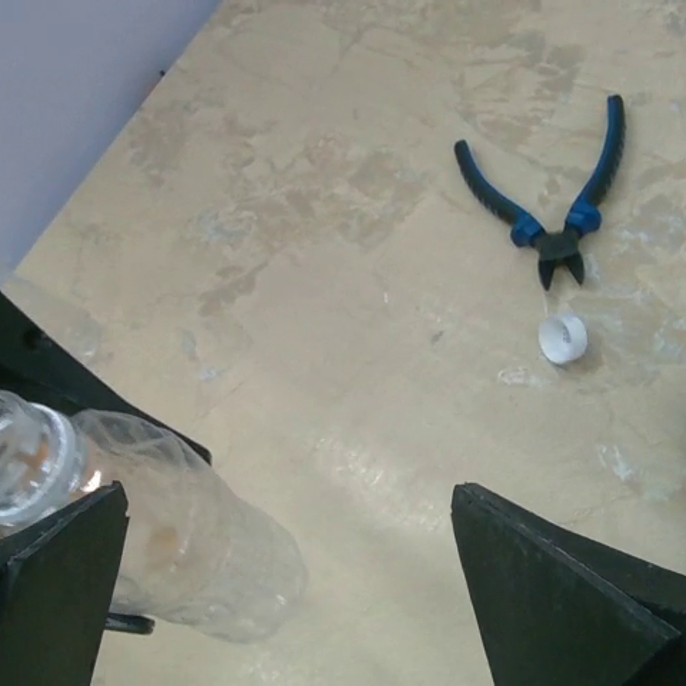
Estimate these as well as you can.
If a cursor that belongs on the bottle seen at x=213, y=575 sat on the white cap seen at x=562, y=329 instead, which way would it be off, left or right?
Answer:
right
Approaching the white cap seen at x=562, y=329 to sweep it apart from the bottle seen at x=213, y=575: come at it from the right or left, in camera terms?
Answer:
left
If a gradient fades the image to black at its bottom edge, which of the bottle seen at x=213, y=575 or the white cap seen at x=562, y=329 would be dimmed more?
Answer:
the bottle
